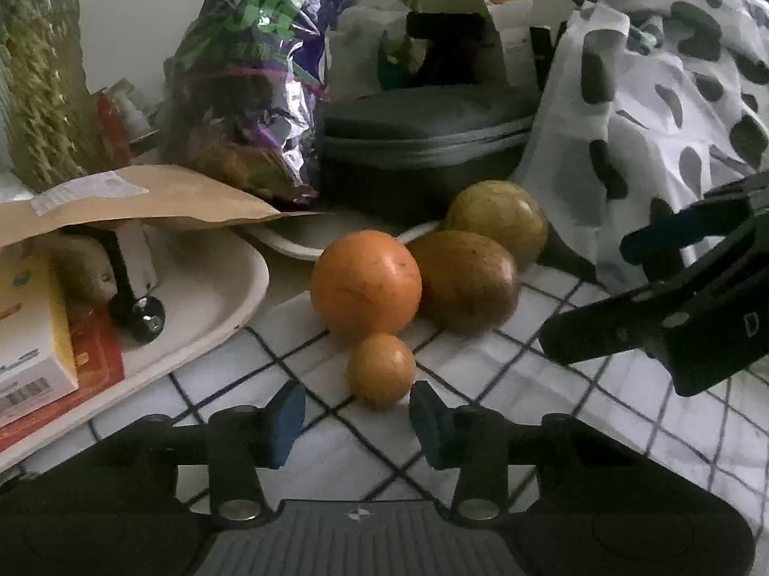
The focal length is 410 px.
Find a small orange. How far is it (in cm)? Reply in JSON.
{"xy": [381, 369], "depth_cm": 15.9}
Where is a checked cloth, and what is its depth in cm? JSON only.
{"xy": [470, 369], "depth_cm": 18.0}
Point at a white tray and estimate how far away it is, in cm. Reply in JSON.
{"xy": [208, 310], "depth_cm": 20.7}
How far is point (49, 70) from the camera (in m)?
0.18
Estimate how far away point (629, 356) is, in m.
0.18
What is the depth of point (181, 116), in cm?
24.4
